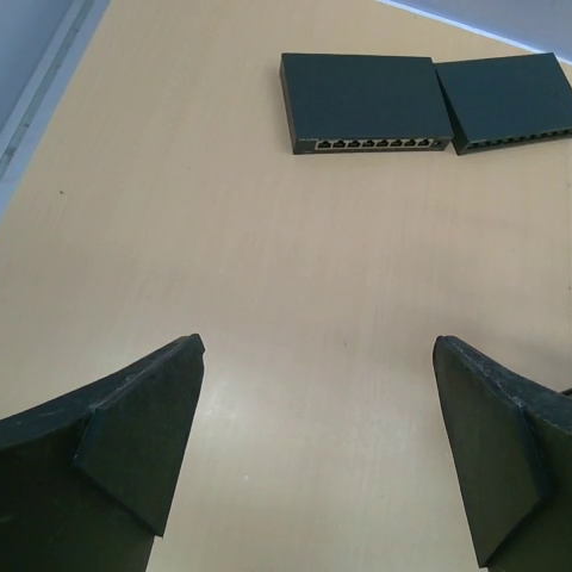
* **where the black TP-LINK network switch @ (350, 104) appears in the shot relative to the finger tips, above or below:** above
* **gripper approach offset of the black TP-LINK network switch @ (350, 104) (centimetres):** 33.6
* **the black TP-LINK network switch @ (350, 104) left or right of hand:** right
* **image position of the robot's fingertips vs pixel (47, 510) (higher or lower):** higher
